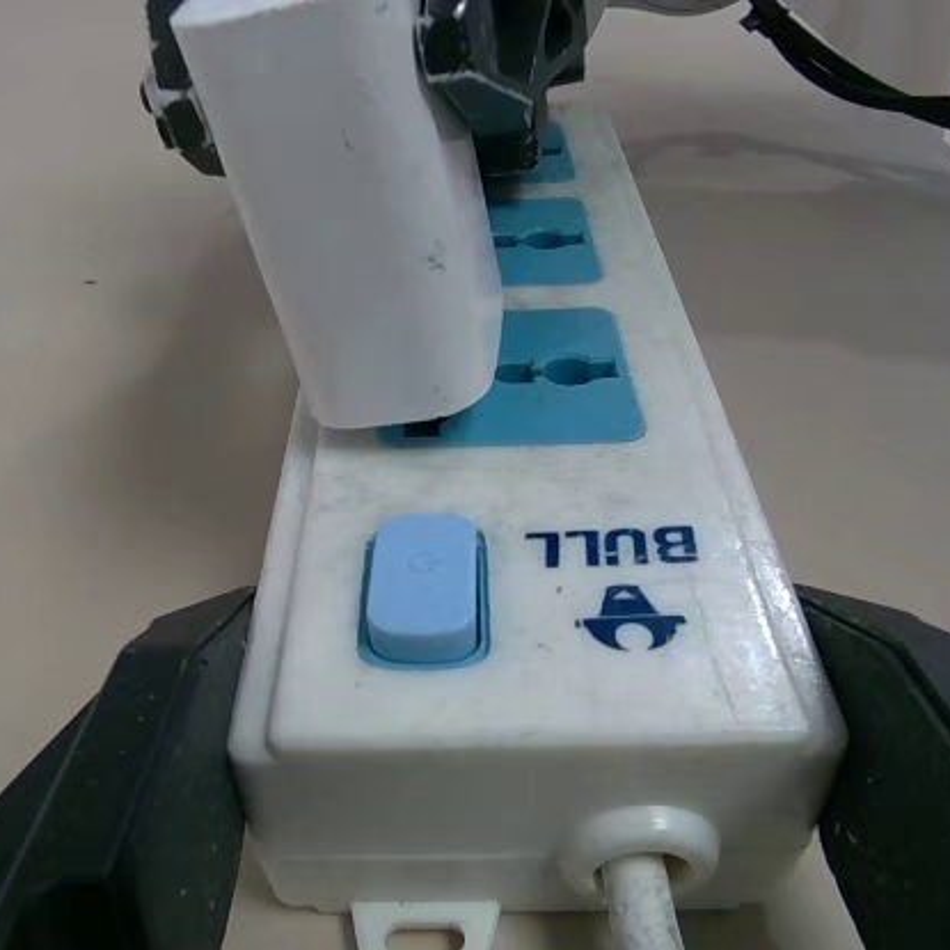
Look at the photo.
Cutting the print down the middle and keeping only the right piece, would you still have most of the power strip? Yes
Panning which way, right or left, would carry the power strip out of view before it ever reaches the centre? Left
